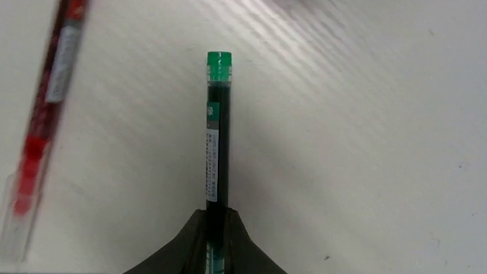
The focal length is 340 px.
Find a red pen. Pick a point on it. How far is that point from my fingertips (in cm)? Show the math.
Where the fingertips would meet: pixel (217, 217), depth ~ 14.9 cm
Red pen: pixel (22, 196), depth ~ 15.1 cm
Ahead = object depth - fingertip depth = 15.1 - 14.9 = 0.2 cm
Right of the fingertips ~ -8.8 cm
Down from the fingertips ~ -0.9 cm
Total distance = sqrt(ahead**2 + right**2 + down**2) = sqrt(0.2**2 + (-8.8)**2 + (-0.9)**2) = 8.8 cm
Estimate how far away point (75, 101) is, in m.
0.14
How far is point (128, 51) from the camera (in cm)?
13.6
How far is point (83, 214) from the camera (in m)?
0.16
